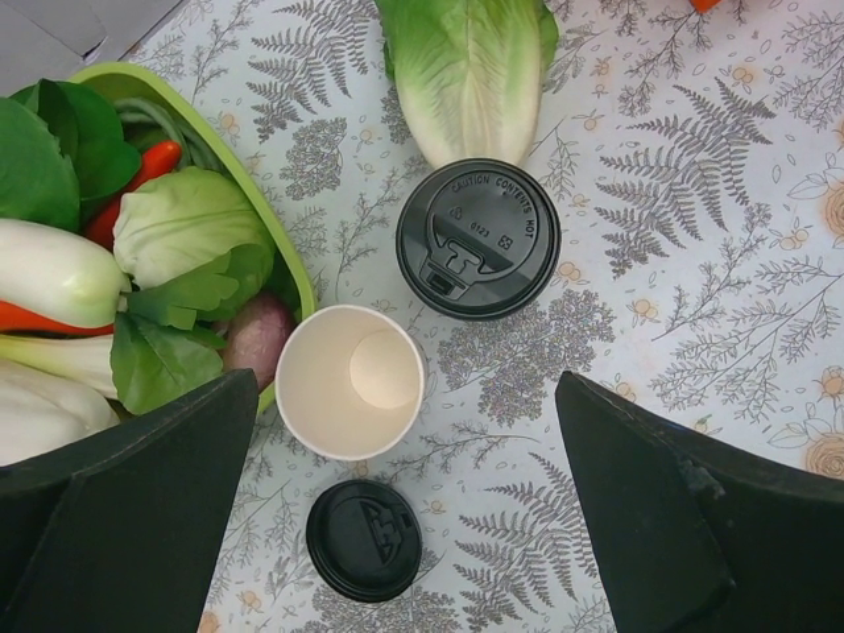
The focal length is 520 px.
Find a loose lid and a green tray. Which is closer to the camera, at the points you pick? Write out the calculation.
Loose lid: pixel (365, 538), depth ≈ 39.5 cm
Green tray: pixel (293, 257), depth ≈ 33.3 cm
Compare the depths: 33.3 < 39.5
Closer: green tray
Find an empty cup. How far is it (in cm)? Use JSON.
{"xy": [352, 383], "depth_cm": 40.1}
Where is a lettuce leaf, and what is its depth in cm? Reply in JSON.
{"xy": [468, 67], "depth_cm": 30.8}
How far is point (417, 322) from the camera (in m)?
0.40
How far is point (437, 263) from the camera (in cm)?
27.8
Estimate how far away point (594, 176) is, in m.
0.38
